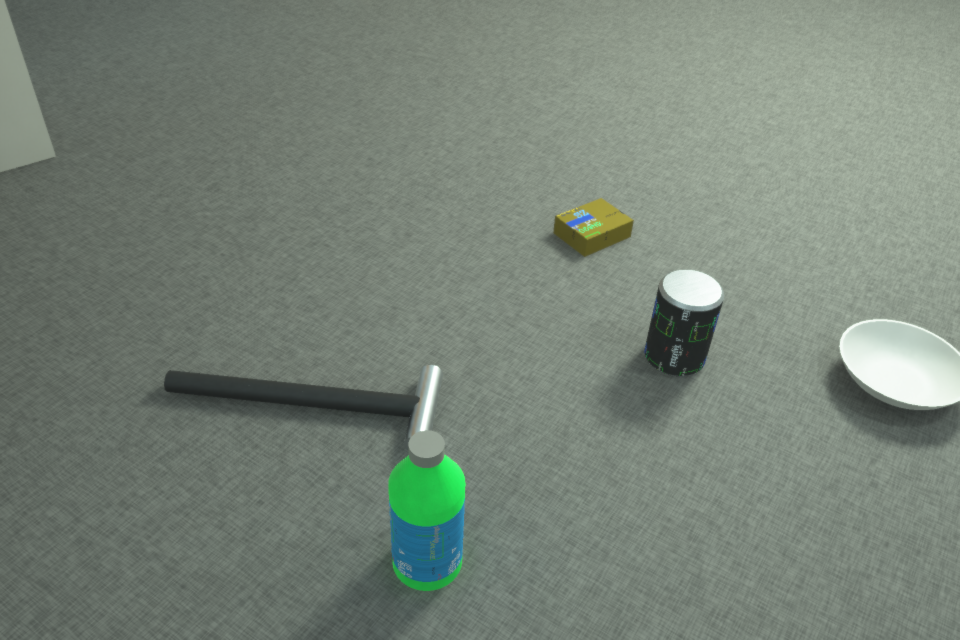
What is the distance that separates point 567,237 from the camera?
1205 millimetres

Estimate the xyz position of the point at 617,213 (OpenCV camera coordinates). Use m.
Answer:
(0.198, -0.153, 1.220)

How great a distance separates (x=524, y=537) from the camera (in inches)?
32.88

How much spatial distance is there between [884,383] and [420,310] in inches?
22.48

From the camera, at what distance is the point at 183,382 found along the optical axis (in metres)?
0.946

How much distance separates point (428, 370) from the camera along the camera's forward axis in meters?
0.969

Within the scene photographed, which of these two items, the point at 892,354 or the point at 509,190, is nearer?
the point at 892,354

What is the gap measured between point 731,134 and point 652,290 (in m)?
0.487

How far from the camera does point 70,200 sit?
1.248 meters

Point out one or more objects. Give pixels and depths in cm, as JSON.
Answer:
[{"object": "can", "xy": [683, 322], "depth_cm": 95.6}, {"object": "hammer", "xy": [320, 395], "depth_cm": 93.8}]

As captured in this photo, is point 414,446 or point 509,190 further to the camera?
point 509,190

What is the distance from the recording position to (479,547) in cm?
82.5

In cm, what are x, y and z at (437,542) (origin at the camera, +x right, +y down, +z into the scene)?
(-3.7, 19.4, 73.9)

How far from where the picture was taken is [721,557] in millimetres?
826

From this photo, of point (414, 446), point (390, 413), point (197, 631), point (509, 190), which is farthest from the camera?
point (509, 190)

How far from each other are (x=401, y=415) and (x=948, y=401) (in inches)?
24.47

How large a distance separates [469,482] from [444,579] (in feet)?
0.409

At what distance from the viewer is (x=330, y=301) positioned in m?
1.096
